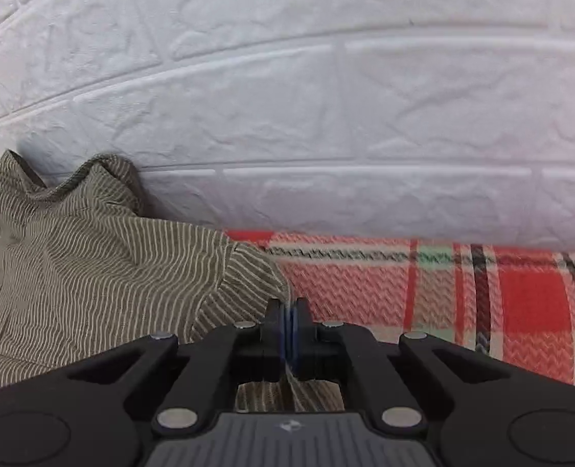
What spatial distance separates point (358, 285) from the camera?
17.8 centimetres

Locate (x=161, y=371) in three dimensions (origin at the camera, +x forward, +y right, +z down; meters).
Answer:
(0.078, -0.028, 0.031)

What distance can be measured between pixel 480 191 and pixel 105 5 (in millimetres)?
235

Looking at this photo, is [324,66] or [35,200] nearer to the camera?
[324,66]

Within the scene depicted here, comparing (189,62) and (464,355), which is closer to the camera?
(464,355)

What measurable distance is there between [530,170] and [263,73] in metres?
0.151

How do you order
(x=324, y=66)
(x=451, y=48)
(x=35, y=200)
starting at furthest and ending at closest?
(x=35, y=200) > (x=324, y=66) > (x=451, y=48)

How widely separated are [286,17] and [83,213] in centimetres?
18.8

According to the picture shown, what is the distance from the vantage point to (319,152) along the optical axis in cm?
21.0

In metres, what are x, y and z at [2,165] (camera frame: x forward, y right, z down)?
(0.283, -0.270, -0.061)

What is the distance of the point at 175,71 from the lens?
0.633 feet

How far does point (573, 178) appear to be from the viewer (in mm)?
166

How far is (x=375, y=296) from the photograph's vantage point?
171 millimetres

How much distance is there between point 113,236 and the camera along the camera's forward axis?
0.226 meters

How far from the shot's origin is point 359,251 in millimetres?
193

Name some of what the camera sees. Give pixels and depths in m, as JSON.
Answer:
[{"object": "white brick wall", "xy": [332, 63], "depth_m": 0.166}]

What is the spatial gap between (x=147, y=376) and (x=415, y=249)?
0.148 metres

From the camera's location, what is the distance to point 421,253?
18.1 centimetres
